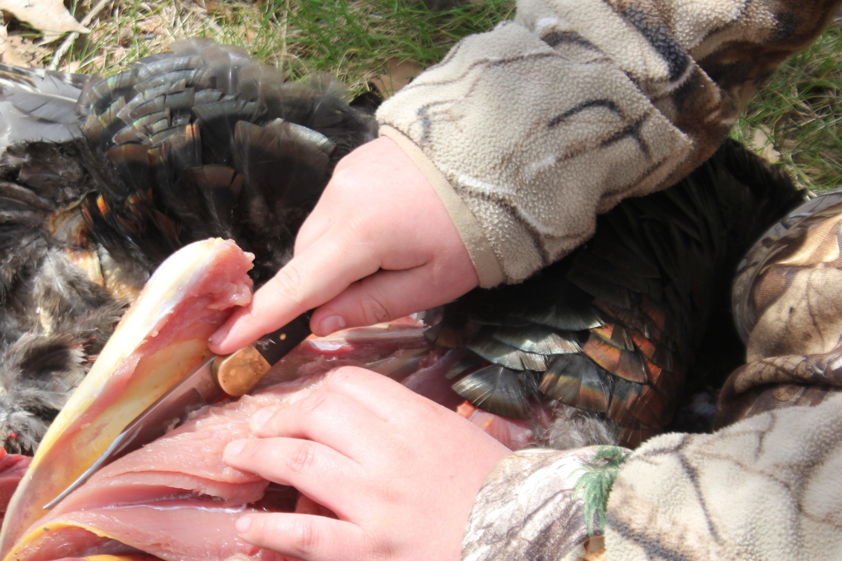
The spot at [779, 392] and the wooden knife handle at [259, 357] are 8.4 inches apart.
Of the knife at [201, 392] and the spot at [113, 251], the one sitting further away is the spot at [113, 251].
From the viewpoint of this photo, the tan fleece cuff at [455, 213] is 15.2 inches away.
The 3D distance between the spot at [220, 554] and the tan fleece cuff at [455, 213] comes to 6.7 inches.
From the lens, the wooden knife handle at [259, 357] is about 16.4 inches away.
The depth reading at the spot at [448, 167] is 15.2 inches.
